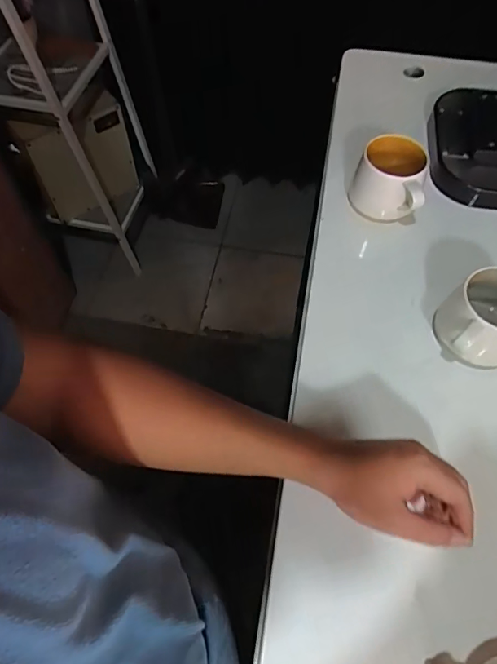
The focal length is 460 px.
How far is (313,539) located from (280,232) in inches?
49.91

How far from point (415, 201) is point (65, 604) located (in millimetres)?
512

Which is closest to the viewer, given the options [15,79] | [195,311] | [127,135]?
[15,79]

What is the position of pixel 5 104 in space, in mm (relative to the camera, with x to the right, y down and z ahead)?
(-617, -576, 1171)

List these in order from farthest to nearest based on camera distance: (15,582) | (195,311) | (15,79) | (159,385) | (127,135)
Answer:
(195,311), (127,135), (15,79), (159,385), (15,582)

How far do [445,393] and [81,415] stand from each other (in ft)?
1.181

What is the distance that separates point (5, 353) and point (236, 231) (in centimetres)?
146.9

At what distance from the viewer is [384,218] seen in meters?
0.601

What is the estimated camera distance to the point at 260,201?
176.2 cm

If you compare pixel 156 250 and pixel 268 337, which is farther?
pixel 156 250

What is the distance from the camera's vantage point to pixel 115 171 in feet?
5.111

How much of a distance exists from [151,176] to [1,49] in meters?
0.582

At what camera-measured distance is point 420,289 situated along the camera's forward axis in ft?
1.836

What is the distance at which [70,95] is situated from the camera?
1280 millimetres

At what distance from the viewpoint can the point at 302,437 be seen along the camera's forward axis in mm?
381

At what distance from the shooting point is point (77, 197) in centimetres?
146.5

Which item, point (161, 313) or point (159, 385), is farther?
point (161, 313)

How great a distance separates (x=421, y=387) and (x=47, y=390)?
0.365m

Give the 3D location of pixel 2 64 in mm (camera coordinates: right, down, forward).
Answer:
(-624, -678, 1172)

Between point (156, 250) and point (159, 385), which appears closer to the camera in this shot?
point (159, 385)

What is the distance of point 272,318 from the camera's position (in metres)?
1.584

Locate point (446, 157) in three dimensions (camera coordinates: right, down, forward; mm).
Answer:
(265, -235, 619)

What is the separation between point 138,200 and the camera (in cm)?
168.2
